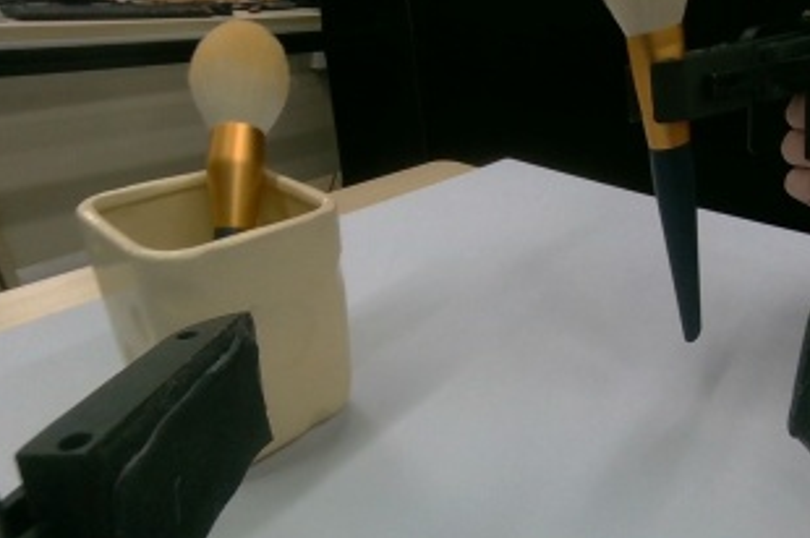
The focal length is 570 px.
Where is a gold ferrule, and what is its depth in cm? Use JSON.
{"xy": [236, 139], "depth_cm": 24.4}
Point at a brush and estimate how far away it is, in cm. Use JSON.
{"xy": [236, 66], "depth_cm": 23.8}
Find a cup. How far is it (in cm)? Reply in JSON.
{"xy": [178, 278], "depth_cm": 19.2}
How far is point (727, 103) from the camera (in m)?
0.216
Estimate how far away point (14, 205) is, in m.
1.219
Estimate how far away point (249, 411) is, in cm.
8.7
